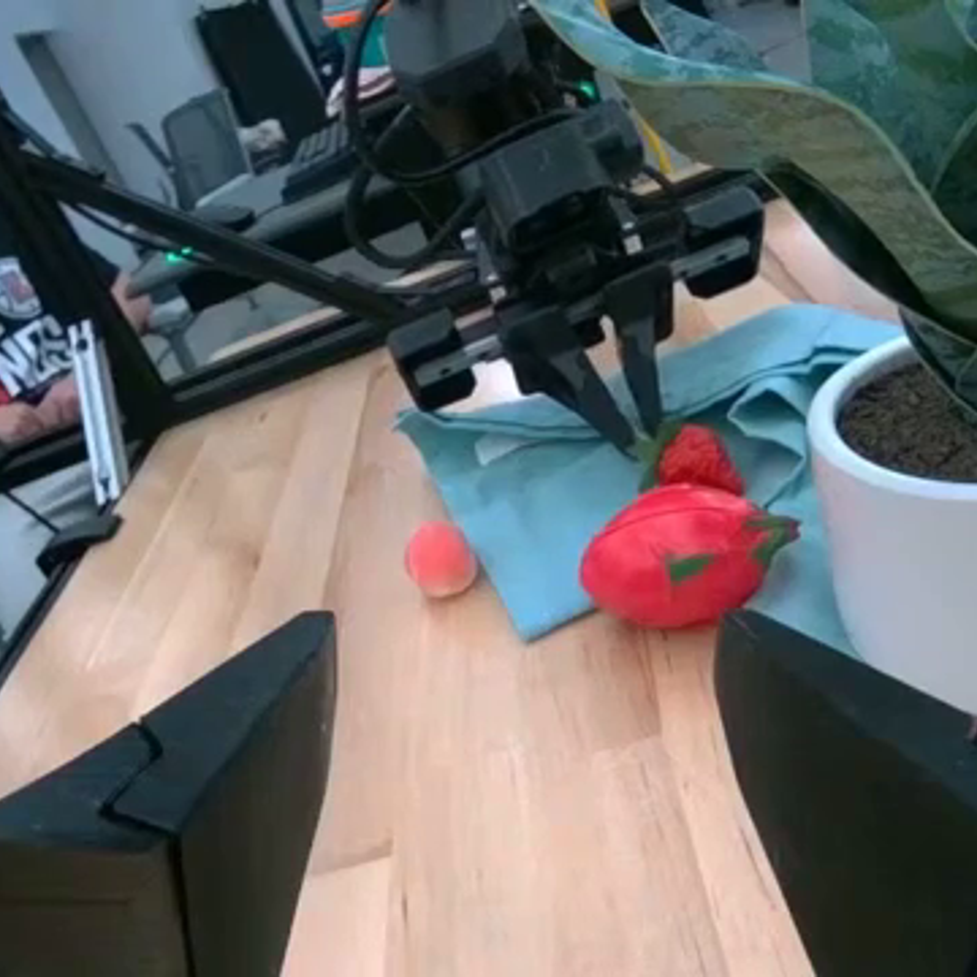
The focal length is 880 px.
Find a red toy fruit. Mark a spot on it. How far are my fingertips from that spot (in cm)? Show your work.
Where the fingertips would meet: pixel (537, 641), depth ≈ 10.9 cm
Red toy fruit: pixel (677, 557), depth ≈ 29.3 cm
Ahead = object depth − fingertip depth = 29.3 − 10.9 = 18.4 cm
Right of the fingertips ≈ 6.4 cm
Down from the fingertips ≈ 0.3 cm
Straight-line distance = √(ahead² + right² + down²) = √(18.4² + 6.4² + 0.3²) = 19.5 cm
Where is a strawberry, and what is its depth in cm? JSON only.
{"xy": [690, 451], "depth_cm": 36.9}
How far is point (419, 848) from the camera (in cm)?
27.9
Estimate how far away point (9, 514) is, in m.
0.74
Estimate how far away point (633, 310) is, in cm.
40.0
